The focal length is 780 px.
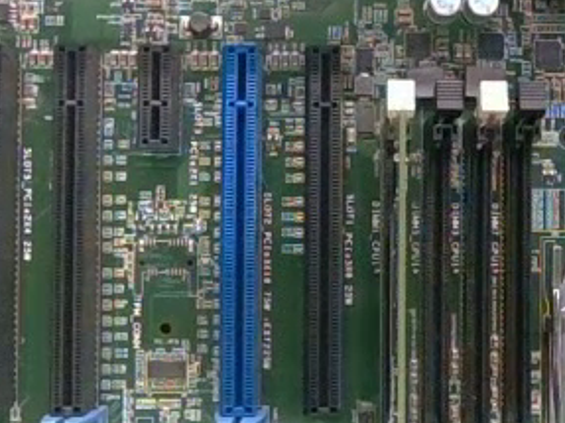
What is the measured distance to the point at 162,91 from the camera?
199 millimetres

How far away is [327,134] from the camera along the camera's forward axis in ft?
0.647

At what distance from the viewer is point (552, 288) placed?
19.3 cm

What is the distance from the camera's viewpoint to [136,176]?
203 millimetres

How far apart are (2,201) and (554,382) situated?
5.79 inches

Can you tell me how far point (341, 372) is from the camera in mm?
194

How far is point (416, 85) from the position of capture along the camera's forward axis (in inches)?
7.32

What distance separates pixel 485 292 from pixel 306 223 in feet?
0.161

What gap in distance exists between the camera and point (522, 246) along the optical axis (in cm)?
19.3

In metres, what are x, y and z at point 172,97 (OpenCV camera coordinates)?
(-0.027, -0.029, 0.200)

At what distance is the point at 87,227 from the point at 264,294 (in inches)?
1.89

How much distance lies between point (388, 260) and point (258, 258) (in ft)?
0.108

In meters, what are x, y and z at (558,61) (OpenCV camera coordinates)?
(0.072, -0.039, 0.196)

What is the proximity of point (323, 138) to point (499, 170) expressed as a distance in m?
0.045

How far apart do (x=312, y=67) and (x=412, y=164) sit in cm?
3.5

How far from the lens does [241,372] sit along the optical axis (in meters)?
0.193

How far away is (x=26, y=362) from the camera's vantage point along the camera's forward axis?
0.203 m

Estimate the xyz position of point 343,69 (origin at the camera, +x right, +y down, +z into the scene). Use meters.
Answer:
(0.016, -0.036, 0.200)
